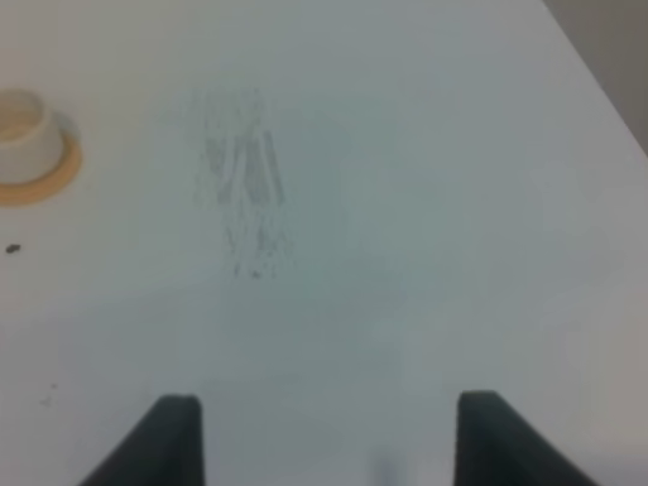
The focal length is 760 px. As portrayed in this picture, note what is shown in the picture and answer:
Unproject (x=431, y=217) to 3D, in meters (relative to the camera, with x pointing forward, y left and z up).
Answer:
(0.473, -0.066, 0.016)

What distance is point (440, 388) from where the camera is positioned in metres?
0.398

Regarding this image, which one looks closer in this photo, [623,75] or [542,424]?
[542,424]

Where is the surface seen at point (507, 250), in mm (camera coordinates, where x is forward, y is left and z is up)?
(457, -109, -4)

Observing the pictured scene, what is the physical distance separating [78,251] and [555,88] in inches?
13.67

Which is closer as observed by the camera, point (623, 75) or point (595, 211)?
point (595, 211)

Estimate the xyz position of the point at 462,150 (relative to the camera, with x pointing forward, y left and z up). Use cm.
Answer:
(51.1, -9.2, 6.1)

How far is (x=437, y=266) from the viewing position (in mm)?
448

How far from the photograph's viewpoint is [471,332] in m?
0.420

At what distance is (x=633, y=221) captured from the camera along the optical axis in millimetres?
474

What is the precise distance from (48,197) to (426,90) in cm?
27.0

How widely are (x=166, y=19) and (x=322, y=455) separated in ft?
1.245

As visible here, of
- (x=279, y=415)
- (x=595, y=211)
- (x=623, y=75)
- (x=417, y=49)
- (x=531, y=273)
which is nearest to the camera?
(x=279, y=415)

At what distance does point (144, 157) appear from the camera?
1.643 feet

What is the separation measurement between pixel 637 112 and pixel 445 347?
1.719ft

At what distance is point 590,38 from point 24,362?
0.620 m

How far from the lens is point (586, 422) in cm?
38.8

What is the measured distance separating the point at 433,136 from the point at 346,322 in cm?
16.4

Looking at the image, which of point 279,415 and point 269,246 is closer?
point 279,415

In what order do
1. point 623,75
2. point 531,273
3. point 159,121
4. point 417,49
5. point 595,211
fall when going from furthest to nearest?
point 623,75 > point 417,49 > point 159,121 > point 595,211 > point 531,273

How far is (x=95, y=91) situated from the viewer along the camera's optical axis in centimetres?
54.1

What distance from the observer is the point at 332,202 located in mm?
479

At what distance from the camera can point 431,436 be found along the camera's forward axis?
38.1cm
